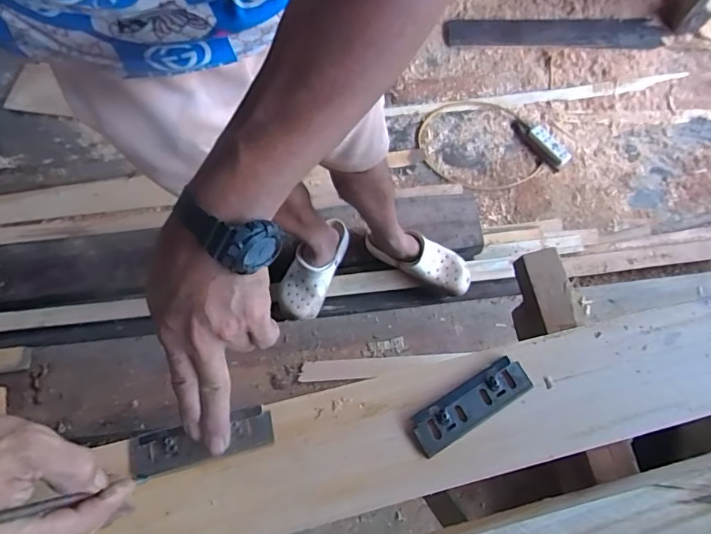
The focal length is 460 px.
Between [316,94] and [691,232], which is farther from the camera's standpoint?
[691,232]

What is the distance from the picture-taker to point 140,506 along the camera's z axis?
368mm

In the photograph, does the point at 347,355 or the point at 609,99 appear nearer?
the point at 347,355

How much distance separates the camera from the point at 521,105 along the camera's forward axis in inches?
59.00

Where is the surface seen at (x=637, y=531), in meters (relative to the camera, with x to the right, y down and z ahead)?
(0.225, 0.210, 0.354)

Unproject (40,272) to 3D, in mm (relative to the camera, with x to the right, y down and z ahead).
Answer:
(-812, 13, 1251)

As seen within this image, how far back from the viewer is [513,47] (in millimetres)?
1573

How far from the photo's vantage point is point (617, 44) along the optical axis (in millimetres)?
1532

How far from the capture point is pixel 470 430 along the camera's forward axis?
37.6cm

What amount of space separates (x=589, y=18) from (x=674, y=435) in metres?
1.39

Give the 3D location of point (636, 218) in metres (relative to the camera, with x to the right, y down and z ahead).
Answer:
(0.849, -0.147, 1.341)

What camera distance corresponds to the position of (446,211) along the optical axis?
4.235 feet

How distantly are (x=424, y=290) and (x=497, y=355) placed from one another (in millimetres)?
802

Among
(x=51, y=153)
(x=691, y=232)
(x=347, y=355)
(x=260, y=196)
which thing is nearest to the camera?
(x=260, y=196)

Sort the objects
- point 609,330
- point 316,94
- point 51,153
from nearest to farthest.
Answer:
point 316,94, point 609,330, point 51,153

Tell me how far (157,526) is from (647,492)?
389 millimetres

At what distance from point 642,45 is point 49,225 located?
1976mm

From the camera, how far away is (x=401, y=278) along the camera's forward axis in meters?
1.22

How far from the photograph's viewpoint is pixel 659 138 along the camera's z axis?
1.47 meters

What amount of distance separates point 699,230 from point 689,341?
1158 mm

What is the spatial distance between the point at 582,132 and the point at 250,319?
1433 mm

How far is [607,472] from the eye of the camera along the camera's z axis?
416mm

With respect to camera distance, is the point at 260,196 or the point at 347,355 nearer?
the point at 260,196
